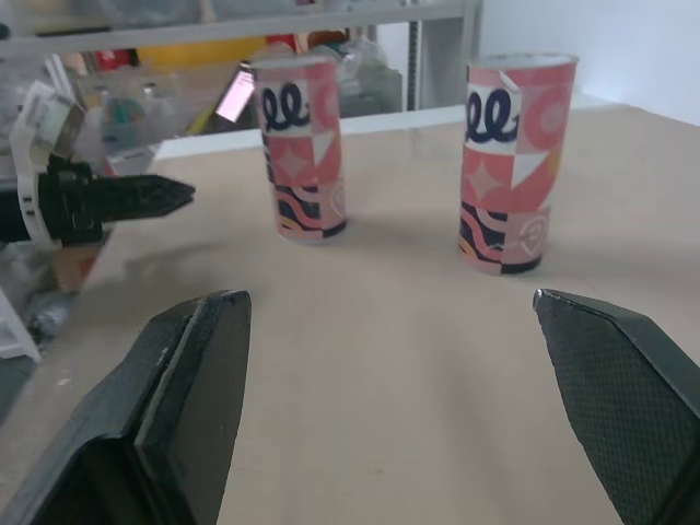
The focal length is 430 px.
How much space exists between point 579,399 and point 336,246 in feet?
0.970

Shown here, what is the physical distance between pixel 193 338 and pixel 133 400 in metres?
0.014

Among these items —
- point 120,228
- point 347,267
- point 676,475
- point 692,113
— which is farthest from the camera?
point 692,113

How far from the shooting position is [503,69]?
10.17 inches

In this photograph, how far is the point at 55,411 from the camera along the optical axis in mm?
240

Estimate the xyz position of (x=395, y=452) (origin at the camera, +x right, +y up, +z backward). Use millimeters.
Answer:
(21, -90, -201)

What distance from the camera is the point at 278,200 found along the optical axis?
1.228ft

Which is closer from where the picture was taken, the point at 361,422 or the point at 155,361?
the point at 155,361

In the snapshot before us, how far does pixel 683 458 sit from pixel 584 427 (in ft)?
0.076

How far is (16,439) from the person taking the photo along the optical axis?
0.227m

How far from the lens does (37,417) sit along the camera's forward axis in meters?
0.238

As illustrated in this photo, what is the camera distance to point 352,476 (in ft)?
0.633

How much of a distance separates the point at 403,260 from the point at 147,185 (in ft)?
0.697

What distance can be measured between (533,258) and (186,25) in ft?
3.346

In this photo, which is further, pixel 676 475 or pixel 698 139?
pixel 698 139

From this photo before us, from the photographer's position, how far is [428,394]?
0.752ft

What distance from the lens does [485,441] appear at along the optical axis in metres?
0.201

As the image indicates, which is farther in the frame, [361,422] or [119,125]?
[119,125]

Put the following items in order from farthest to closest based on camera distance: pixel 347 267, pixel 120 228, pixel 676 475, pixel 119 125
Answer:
1. pixel 119 125
2. pixel 120 228
3. pixel 347 267
4. pixel 676 475

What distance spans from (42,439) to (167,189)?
195mm

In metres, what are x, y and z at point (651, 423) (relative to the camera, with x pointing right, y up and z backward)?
(0.046, -0.024, -0.063)

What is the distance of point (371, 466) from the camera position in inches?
7.72

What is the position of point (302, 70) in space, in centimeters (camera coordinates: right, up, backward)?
(-3.6, 14.3, -31.5)
